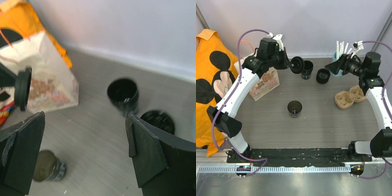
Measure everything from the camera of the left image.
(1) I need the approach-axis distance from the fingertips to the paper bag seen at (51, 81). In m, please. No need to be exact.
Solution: Around 0.30 meters
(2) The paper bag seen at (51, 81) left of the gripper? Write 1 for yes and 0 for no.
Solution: 1
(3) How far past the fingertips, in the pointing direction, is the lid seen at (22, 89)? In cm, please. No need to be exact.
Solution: Around 10 centimeters
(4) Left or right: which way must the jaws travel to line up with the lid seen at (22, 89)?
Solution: Left
